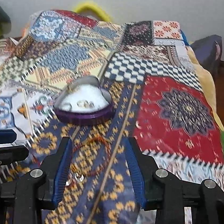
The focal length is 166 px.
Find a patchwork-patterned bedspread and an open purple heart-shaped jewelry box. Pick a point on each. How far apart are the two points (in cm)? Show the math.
Patchwork-patterned bedspread: at (179, 109), depth ≈ 26.6 cm
Open purple heart-shaped jewelry box: at (84, 116), depth ≈ 25.7 cm
Gap across the image ≈ 16.5 cm
Depth gap = 26.6 − 25.7 = 0.9 cm
Total distance = √(gap across the image² + depth gap²) = √(16.5² + 0.9²) = 16.5 cm
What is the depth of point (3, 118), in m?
0.272
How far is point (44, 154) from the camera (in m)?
0.237
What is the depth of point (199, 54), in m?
1.130
